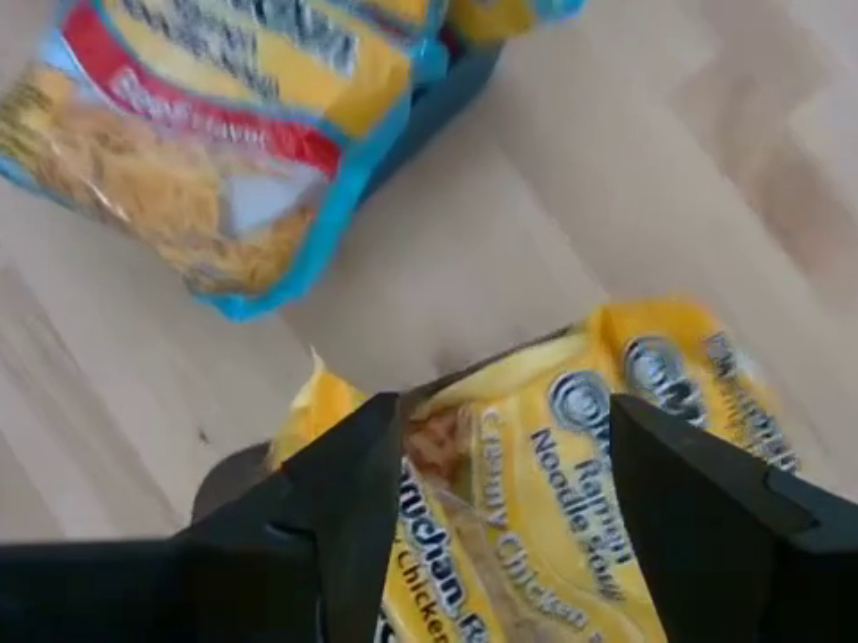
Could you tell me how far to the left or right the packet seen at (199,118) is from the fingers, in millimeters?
left by 97 mm

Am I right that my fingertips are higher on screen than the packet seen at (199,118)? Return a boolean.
false

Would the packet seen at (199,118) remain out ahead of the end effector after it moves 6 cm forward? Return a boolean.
true

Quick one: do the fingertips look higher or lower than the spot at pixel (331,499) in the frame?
higher

